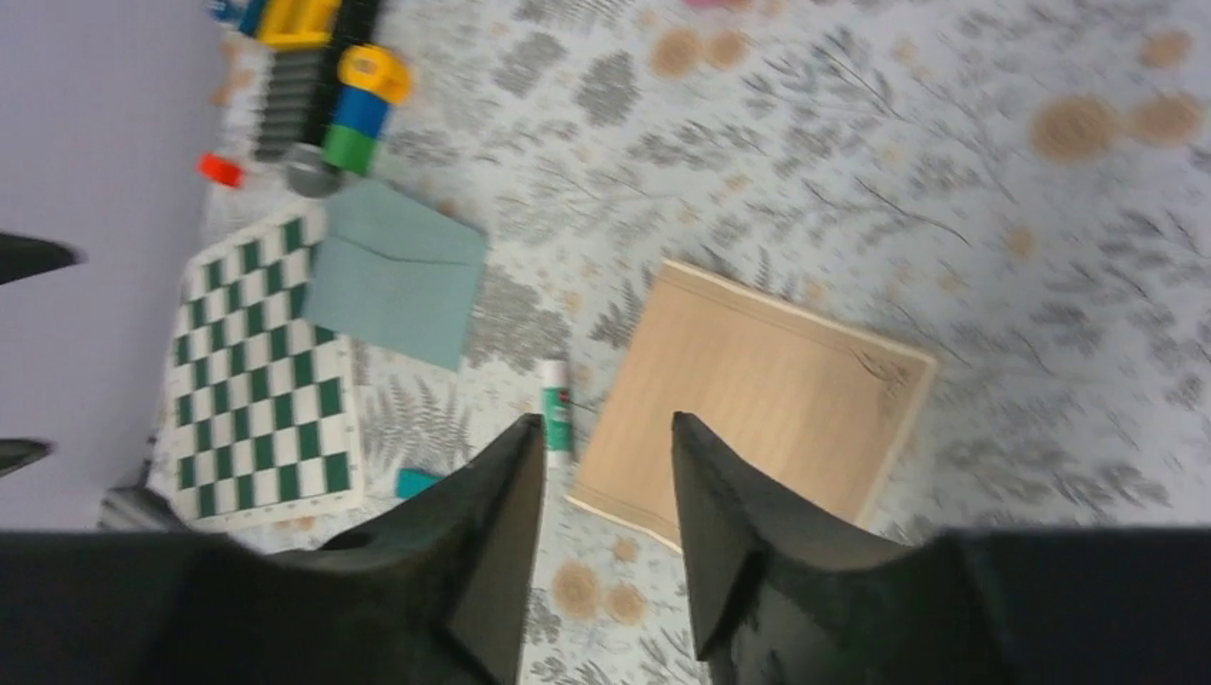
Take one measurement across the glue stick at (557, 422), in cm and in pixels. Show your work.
Physical size ≈ 8.3 cm
Edges: (553, 359), (560, 468)
Apparent size = sqrt((560 - 553)^2 + (468 - 359)^2) = 109 px
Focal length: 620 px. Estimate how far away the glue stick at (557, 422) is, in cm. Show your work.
Distance from the camera = focal length * physical size / apparent size = 620 * 8.3 / 109 = 47.2 cm
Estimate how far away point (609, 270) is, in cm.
47.5
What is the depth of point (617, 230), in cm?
47.5
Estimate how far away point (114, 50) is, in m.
0.722
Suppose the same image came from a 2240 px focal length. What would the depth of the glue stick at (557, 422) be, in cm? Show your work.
Distance from the camera = focal length * physical size / apparent size = 2240 * 8.3 / 109 = 170.6 cm
